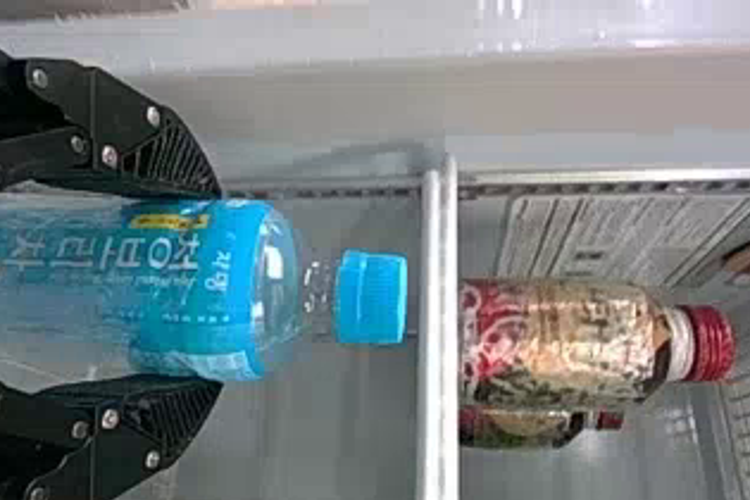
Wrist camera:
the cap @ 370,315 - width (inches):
0.9
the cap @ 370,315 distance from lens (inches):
6.9
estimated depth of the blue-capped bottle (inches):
6.2
